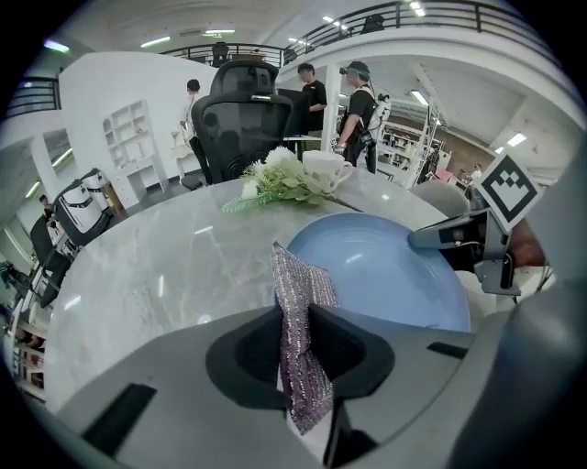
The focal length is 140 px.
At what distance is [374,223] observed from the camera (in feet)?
0.707

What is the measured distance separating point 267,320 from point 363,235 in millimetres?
196

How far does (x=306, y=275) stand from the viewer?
116 millimetres

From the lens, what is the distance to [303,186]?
26.9 centimetres

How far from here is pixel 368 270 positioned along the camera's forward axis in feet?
0.579

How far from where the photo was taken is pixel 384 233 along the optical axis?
21.1cm

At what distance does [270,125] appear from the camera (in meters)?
0.572

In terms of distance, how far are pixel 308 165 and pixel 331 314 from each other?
0.301m

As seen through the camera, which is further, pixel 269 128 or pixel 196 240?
pixel 269 128

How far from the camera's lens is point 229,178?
2.095ft

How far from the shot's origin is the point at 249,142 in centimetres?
57.6

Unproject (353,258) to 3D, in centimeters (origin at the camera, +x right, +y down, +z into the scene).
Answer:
(8.2, 3.2, 18.9)

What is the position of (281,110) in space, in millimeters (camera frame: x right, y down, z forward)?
(-76, -627, 544)

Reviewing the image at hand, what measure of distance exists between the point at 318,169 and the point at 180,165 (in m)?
3.410

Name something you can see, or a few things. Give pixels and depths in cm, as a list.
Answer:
- scrubber (302, 284): 10.5 cm

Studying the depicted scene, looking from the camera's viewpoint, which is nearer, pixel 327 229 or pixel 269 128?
pixel 327 229

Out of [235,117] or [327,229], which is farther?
[235,117]

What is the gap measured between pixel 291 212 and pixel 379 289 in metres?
0.202
